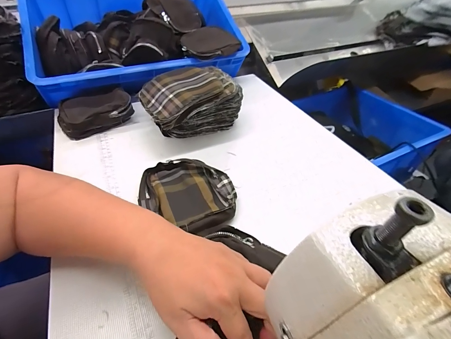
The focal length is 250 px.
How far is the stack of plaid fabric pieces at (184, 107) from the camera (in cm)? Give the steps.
Opposite edges: (139, 98), (242, 98)
Physical size ≈ 20.8 cm
Size in pixels = 242 - 139 = 103 px
Distance from the camera = focal length · physical size / size in pixels = 250 · 20.8 / 103 = 50.5 cm
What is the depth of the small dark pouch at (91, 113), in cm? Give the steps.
Opposite edges: (58, 123), (132, 105)
Physical size ≈ 16.4 cm
Size in pixels = √((132 - 58)² + (123 - 105)²) = 76 px
Distance from the camera = focal length · physical size / size in pixels = 250 · 16.4 / 76 = 53.9 cm
